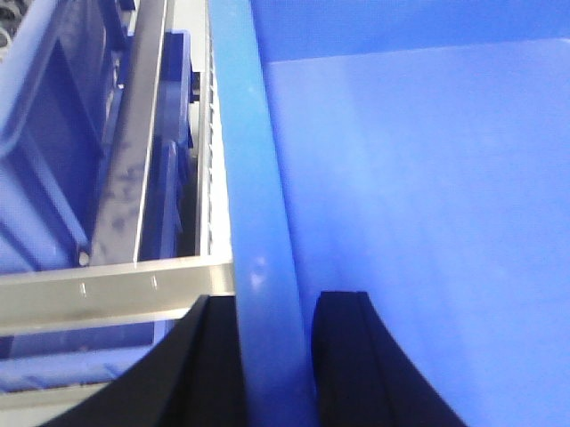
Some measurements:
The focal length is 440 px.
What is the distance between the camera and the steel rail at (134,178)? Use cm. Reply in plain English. From the viewpoint of this photo, the steel rail at (134,178) is 38.6 cm away.
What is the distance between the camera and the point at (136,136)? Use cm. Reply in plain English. From the viewpoint of this photo, the point at (136,136) is 41.5 cm away.
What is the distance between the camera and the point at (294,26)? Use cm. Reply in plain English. From the viewpoint of this photo, the point at (294,26) is 32.7 cm away.
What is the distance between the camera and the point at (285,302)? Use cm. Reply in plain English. From the viewpoint of this photo, the point at (285,302) is 10.1 cm away.
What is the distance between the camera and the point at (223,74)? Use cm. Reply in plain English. From the viewpoint of this photo, the point at (223,74) is 14.9 cm away.
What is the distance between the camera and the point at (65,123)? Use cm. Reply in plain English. From the viewpoint of this photo, the point at (65,123) is 33.7 cm away.
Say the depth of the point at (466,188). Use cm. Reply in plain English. The point at (466,188) lies at roughly 29.6 cm from the camera.
